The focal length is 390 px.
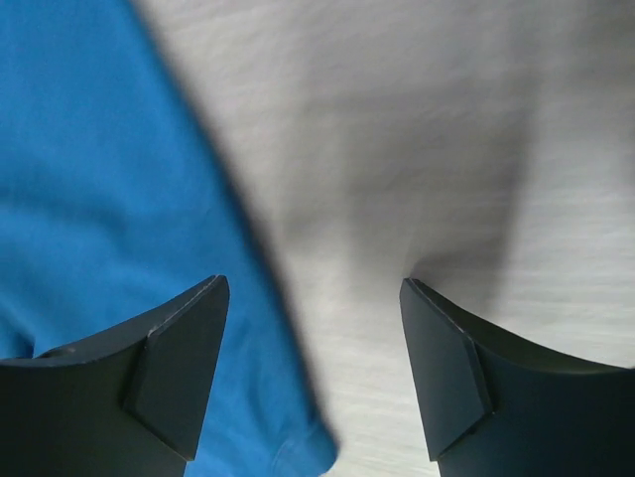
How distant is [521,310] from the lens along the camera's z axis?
13.6 cm

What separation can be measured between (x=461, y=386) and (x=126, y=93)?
0.564ft

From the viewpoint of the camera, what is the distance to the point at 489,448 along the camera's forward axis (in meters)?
0.073

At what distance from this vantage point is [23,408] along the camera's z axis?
2.04 inches

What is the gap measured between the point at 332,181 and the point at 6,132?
0.620ft

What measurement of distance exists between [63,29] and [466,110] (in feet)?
0.570

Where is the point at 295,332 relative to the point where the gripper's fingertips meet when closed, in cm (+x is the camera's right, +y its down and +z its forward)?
(-0.8, 2.6, 3.1)

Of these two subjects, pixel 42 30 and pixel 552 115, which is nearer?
pixel 552 115

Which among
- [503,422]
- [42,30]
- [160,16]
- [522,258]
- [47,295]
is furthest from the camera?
[47,295]

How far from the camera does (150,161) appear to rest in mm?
177

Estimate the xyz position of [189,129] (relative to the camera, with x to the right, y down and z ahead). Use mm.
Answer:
(-55, -45, 163)

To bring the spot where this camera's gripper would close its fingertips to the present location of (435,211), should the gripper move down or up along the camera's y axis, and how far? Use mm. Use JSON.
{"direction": "up", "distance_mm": 27}

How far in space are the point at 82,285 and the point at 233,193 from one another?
0.425 feet

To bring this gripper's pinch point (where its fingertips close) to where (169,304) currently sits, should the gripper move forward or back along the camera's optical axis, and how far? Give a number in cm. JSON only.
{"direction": "back", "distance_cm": 3.9}

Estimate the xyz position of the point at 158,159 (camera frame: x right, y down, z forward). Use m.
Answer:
(-0.072, -0.035, 0.174)

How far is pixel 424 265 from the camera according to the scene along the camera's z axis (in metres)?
0.144

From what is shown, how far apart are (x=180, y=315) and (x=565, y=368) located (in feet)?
0.277

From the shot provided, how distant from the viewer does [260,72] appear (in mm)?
143

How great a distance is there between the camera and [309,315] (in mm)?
174

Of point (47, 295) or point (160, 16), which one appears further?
point (47, 295)

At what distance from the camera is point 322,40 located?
0.427ft

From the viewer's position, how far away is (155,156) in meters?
0.174

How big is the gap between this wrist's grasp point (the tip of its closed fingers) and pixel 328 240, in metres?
0.019

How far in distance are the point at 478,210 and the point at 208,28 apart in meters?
0.118

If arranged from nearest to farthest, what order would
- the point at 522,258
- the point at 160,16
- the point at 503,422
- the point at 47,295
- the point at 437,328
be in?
the point at 503,422, the point at 437,328, the point at 522,258, the point at 160,16, the point at 47,295

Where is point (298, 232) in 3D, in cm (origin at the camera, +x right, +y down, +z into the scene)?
(-0.9, -0.2, 16.1)

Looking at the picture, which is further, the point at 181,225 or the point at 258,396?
the point at 258,396
